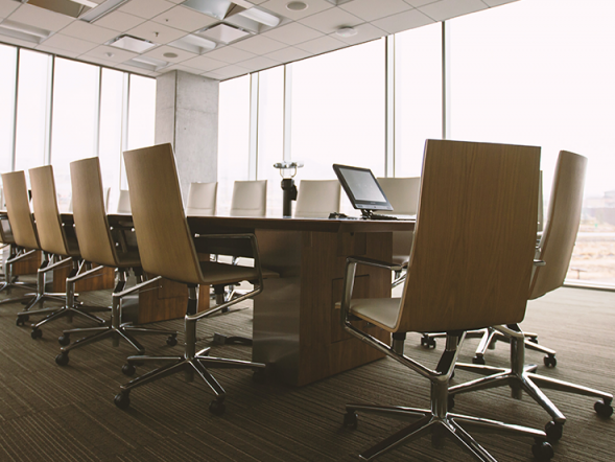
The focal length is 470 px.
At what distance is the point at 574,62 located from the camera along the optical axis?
5.72 metres

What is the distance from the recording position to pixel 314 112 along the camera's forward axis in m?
7.75

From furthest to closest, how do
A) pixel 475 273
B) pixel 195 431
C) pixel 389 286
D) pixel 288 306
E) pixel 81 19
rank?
pixel 81 19, pixel 389 286, pixel 288 306, pixel 195 431, pixel 475 273

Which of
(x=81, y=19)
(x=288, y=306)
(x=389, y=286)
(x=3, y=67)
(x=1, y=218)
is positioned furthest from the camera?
(x=3, y=67)

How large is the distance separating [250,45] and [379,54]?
1.94 metres

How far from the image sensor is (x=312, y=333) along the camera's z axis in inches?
89.9

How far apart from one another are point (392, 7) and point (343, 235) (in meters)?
4.36

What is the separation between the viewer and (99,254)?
2552 mm

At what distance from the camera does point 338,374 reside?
2451 mm

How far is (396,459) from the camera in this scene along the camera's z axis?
163 centimetres

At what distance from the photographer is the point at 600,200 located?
5.57m

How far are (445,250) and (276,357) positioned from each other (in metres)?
1.24

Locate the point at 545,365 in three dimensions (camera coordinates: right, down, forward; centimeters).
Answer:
(132, 75, 272)

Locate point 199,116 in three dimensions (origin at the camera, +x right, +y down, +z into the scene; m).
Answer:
(-2.06, -2.17, 8.68)

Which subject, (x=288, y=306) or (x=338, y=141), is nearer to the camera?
(x=288, y=306)

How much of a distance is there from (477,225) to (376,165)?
566 centimetres

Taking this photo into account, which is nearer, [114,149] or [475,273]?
[475,273]

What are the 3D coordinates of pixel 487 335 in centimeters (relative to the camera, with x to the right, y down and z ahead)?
(105, 62, 285)

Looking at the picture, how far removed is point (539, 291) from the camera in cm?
206

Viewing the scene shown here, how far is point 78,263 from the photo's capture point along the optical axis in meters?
3.18

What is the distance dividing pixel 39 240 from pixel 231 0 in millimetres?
3986

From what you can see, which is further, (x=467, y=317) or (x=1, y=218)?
(x=1, y=218)

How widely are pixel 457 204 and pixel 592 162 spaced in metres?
5.16
